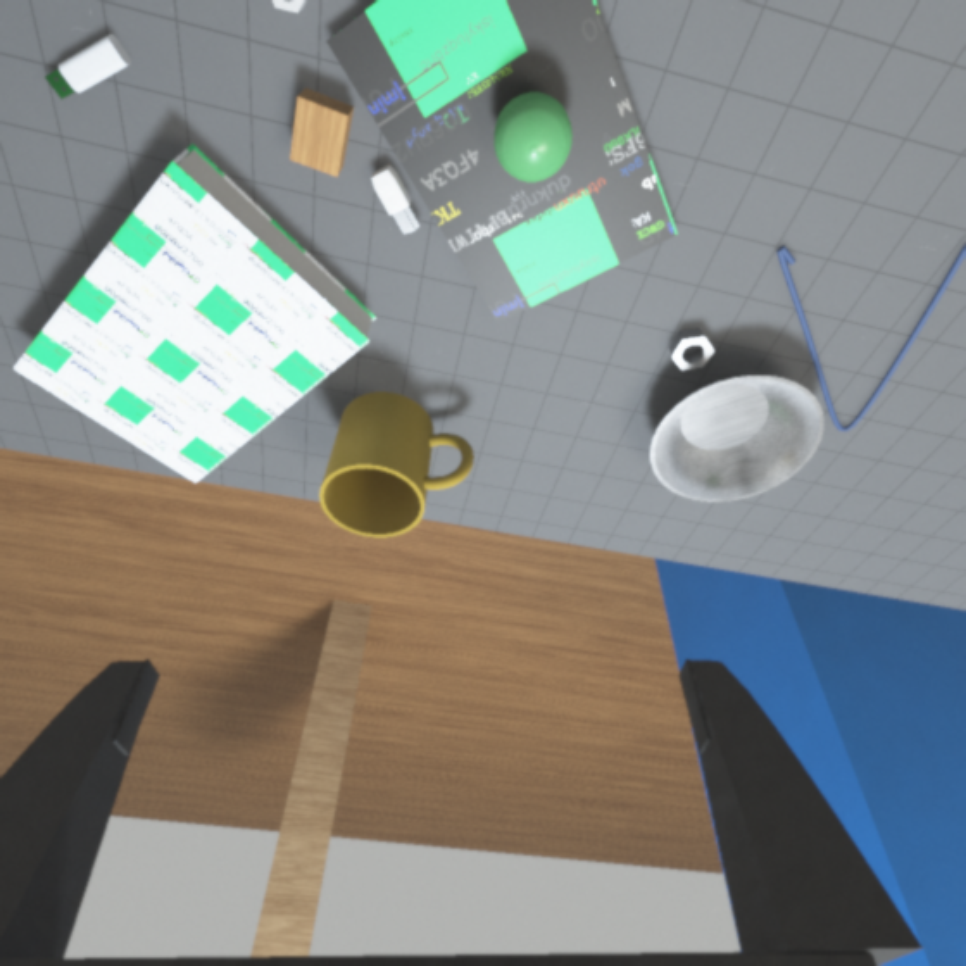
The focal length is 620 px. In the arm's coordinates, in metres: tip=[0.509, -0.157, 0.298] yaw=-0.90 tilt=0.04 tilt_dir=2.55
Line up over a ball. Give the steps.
Ball: pixel (532, 137)
Going straight down, the gripper lands at: (475, 144)
Error right in the image ≈ 0.031 m
Error up in the image ≈ 0.016 m
Image right, in the arm's axes = (cos(yaw), sin(yaw)) = (cos(-0.90), sin(-0.90)) = (0.622, -0.783)
Image up, in the arm's axes = (-sin(yaw), cos(yaw)) = (0.783, 0.622)
Move = error right × image right + error up × image up = 0.031 × (0.622, -0.783) + 0.016 × (0.783, 0.622) = (0.032, -0.014) m
Target = tip + move = (0.509, -0.157) + (0.032, -0.014) = (0.541, -0.171) m
Length of the move = √(0.032² + (-0.014)²) = 0.035 m
Lined up before moving (within 0.02 m)? 0.035 ≥ 0.02, so no
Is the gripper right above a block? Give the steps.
Block: pixel (321, 131)
Going straight down, the gripper lands at: (475, 144)
Error right in the image ≈ -0.086 m
Error up in the image ≈ 0.007 m
Image right, in the arm's axes = (cos(yaw), sin(yaw)) = (cos(-0.90), sin(-0.90)) = (0.622, -0.783)
Image up, in the arm's axes = (-sin(yaw), cos(yaw)) = (0.783, 0.622)
Move = error right × image right + error up × image up = -0.086 × (0.622, -0.783) + 0.007 × (0.783, 0.622) = (-0.048, 0.072) m
Target = tip + move = (0.509, -0.157) + (-0.048, 0.072) = (0.461, -0.085) m
Length of the move = √((-0.048)² + 0.072²) = 0.087 m
Lined up (within 0.02 m)? 0.087 ≥ 0.02, so no
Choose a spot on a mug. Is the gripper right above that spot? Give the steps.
Mug: pixel (392, 447)
Going straight down, the gripper lands at: (475, 144)
Error right in the image ≈ -0.057 m
Error up in the image ≈ -0.190 m
Image right, in the arm's axes = (cos(yaw), sin(yaw)) = (cos(-0.90), sin(-0.90)) = (0.622, -0.783)
Image up, in the arm's axes = (-sin(yaw), cos(yaw)) = (0.783, 0.622)
Move = error right × image right + error up × image up = -0.057 × (0.622, -0.783) + (-0.190) × (0.783, 0.622) = (-0.184, -0.074) m
Target = tip + move = (0.509, -0.157) + (-0.184, -0.074) = (0.325, -0.231) m
Length of the move = √((-0.184)² + (-0.074)²) = 0.198 m
Lined up (within 0.02 m)? 0.198 ≥ 0.02, so no
